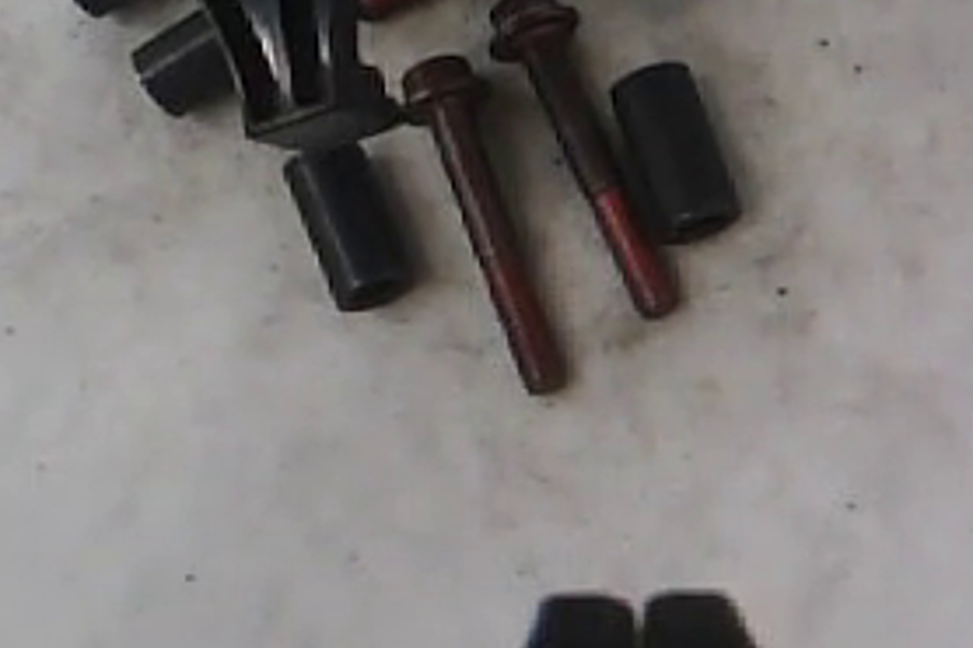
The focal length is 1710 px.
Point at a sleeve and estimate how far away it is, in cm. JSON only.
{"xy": [670, 155], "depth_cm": 34.4}
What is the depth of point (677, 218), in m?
0.34
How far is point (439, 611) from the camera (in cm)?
35.3
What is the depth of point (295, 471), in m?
0.37
